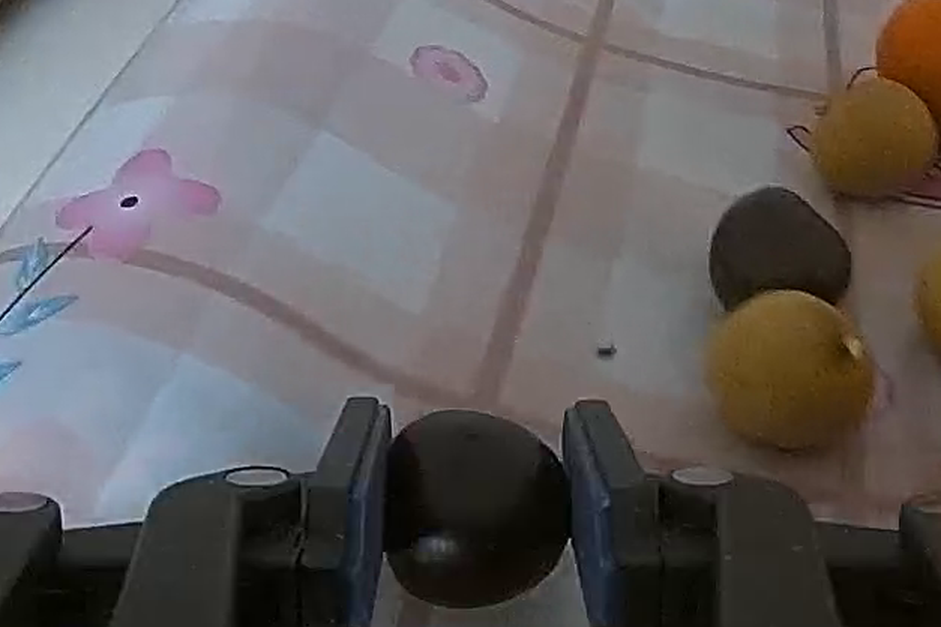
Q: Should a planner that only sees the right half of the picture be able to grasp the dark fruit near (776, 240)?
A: yes
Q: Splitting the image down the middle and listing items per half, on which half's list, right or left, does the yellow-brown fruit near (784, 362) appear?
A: right
